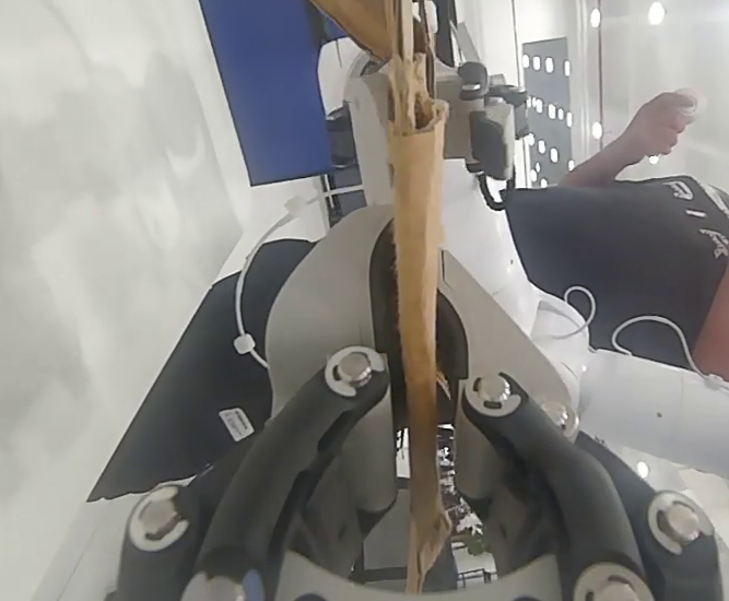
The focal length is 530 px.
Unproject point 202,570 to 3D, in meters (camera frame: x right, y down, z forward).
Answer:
(-0.020, 0.033, 0.068)

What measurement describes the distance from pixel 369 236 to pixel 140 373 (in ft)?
0.726

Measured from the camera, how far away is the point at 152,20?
0.376m

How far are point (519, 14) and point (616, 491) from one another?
25.508ft

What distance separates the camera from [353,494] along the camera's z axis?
3.80 inches

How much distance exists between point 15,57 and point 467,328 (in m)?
0.243

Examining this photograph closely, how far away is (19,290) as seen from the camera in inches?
8.69

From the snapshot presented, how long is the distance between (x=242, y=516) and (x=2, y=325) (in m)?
0.183

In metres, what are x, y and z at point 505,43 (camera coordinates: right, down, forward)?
(1.873, -3.447, 6.599)

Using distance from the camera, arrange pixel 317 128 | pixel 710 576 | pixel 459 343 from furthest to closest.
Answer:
pixel 317 128, pixel 459 343, pixel 710 576

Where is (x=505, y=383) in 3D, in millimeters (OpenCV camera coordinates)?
(25, 15, 92)

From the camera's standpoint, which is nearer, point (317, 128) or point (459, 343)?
point (459, 343)

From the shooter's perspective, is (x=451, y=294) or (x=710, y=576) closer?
(x=710, y=576)

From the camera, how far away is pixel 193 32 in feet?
1.503

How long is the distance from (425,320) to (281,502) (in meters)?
0.047

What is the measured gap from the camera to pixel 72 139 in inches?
10.59

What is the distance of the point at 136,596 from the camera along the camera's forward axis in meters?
0.070

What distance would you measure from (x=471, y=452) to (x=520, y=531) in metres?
0.015

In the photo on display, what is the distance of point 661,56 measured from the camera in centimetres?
580.9

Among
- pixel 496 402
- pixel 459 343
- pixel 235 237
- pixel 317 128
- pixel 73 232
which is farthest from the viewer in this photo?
pixel 317 128

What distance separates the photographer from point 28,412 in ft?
0.713

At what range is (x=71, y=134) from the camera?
0.268 meters

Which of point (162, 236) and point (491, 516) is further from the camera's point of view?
point (162, 236)
